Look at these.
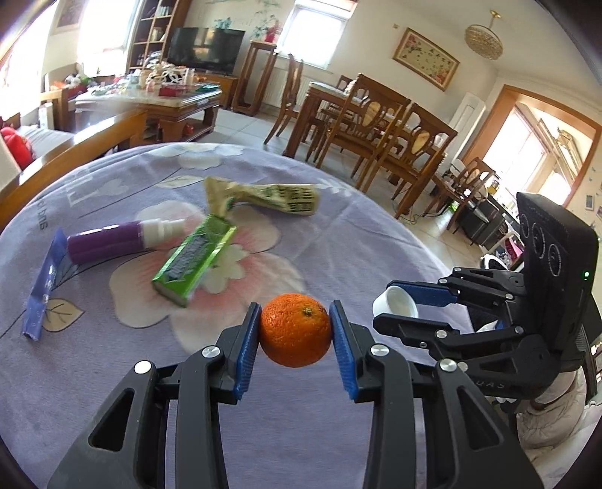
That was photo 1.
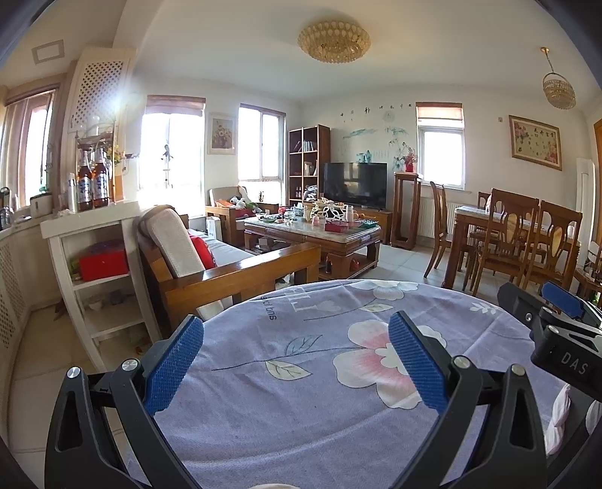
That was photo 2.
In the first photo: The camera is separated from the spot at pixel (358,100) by 1.41 m.
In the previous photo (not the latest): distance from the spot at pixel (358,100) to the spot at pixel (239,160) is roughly 1.58 m
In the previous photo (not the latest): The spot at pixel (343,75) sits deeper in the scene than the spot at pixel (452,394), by 2.54 m.
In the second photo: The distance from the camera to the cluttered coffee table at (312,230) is 2.19 m.
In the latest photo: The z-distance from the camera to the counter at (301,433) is 0.17 m.
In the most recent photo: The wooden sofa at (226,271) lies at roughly 0.95 m from the camera.
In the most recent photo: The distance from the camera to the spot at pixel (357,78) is 2.96 m.
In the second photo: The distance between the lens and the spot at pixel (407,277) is 2.19 m.
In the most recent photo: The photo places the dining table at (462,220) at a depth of 1.62 m.
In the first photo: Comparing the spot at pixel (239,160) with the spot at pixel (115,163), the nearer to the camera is the spot at pixel (115,163).
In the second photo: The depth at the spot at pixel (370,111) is 3.45 m.
